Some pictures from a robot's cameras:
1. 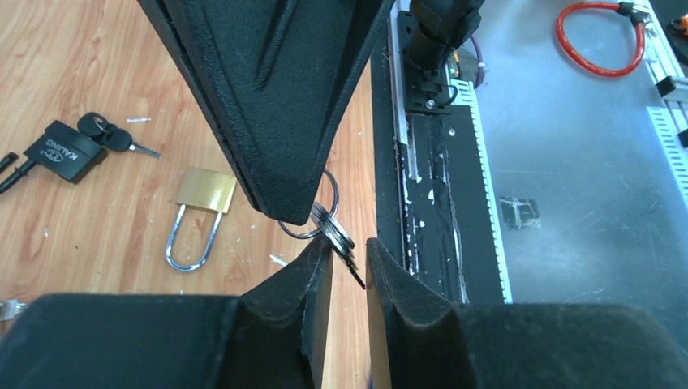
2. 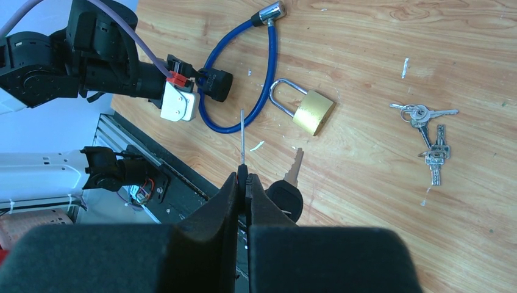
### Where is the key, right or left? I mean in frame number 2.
right

